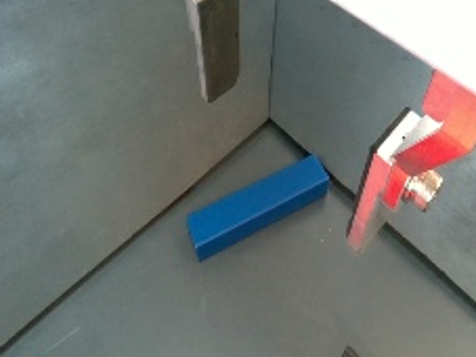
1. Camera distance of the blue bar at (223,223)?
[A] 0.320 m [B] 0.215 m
[A] 0.320 m
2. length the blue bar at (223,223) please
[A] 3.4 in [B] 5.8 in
[B] 5.8 in
